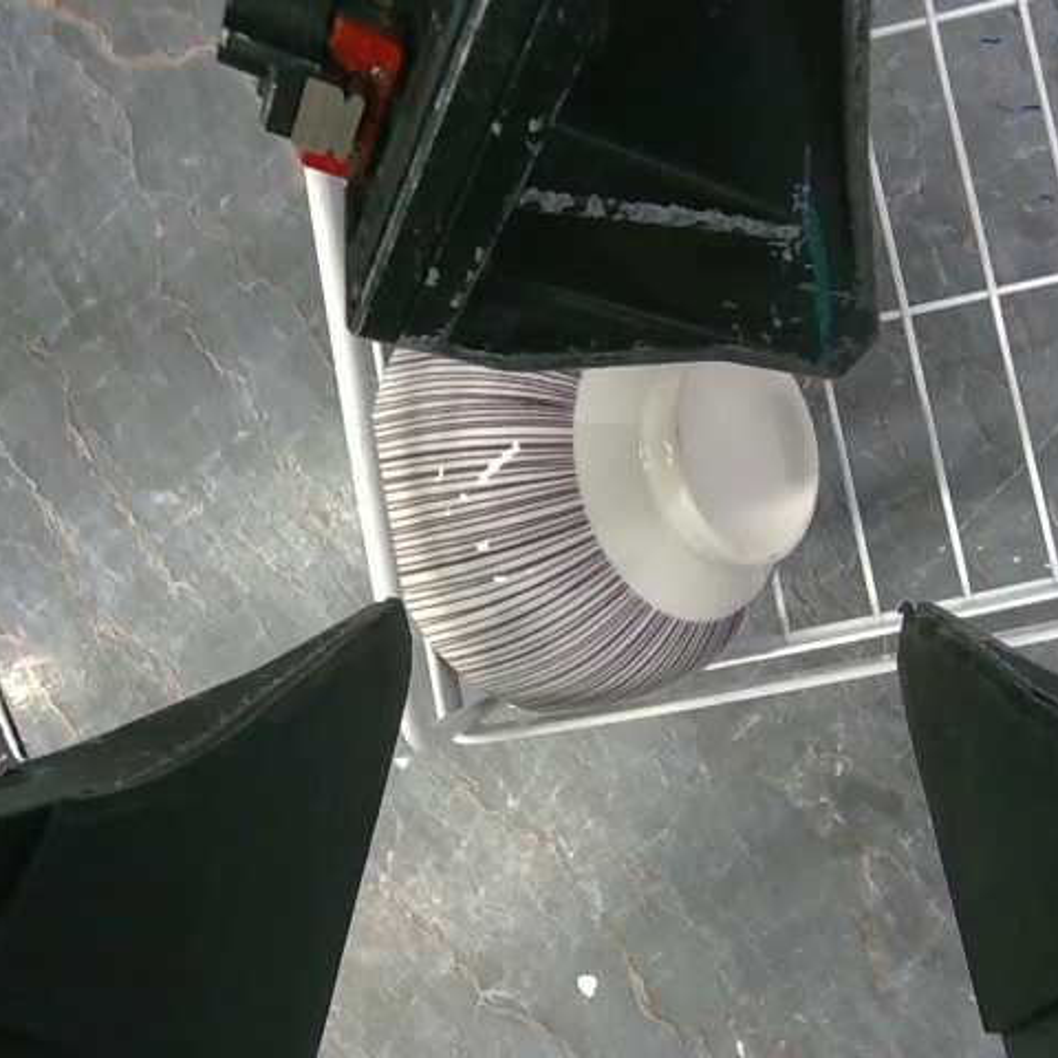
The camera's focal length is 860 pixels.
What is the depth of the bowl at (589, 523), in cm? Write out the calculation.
Actual span ≈ 8.4 cm
Edges: (390, 526), (796, 544)
Apparent span = √((796 − 390)² + (544 − 526)²) = 406 px
Depth = focal length × actual span / apparent span = 860 × 8.4 / 406 = 17.8 cm
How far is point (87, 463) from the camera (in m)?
0.31
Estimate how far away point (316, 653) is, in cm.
11.5
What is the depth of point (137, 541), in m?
0.31
